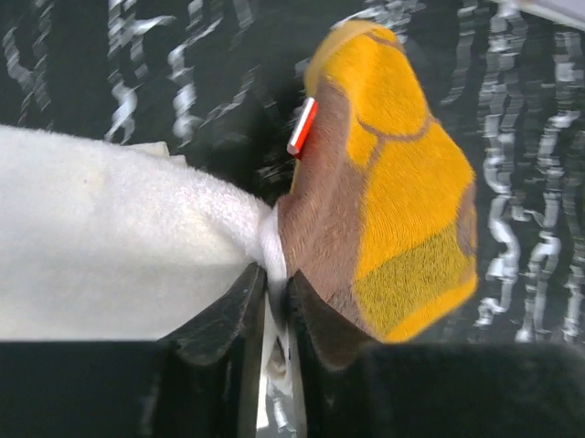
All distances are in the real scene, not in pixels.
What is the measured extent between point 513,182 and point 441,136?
0.473ft

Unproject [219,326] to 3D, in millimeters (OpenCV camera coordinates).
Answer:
(-16, 24, 86)

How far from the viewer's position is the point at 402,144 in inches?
7.20

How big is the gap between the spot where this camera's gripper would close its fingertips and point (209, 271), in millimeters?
35

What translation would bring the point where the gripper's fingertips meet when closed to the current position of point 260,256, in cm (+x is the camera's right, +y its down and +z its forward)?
(-0.5, -0.6, -0.1)

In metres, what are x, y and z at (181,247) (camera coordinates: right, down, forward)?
(-0.048, 0.013, 0.170)

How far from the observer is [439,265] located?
0.648 ft

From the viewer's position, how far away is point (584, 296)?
1.056 feet

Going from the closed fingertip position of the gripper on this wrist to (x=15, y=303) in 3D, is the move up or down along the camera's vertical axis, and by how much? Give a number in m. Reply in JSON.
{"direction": "down", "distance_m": 0.020}

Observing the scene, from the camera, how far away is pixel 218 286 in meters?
0.169

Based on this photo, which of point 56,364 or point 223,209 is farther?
point 223,209

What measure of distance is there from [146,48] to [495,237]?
0.882 feet

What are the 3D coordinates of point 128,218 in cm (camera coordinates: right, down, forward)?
(-7.4, 0.0, 17.5)

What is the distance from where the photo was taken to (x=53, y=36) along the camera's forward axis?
0.208 metres

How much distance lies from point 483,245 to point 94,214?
0.845ft

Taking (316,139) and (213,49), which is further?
(213,49)

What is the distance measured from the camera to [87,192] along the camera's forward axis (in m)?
0.179

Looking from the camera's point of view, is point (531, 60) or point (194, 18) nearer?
point (194, 18)

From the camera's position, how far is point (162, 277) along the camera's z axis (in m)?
0.175

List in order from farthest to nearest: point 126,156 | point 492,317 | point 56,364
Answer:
point 492,317 > point 126,156 > point 56,364

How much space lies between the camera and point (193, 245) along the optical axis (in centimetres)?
16.9

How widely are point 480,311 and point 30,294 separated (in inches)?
11.23

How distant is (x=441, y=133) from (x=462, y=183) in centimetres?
2.7

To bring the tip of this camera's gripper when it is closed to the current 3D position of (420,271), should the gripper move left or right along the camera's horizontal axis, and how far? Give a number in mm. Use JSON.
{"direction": "right", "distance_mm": 68}

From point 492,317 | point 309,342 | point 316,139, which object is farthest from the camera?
point 492,317

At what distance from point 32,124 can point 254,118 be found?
0.399ft

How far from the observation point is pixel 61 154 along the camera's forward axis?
181mm
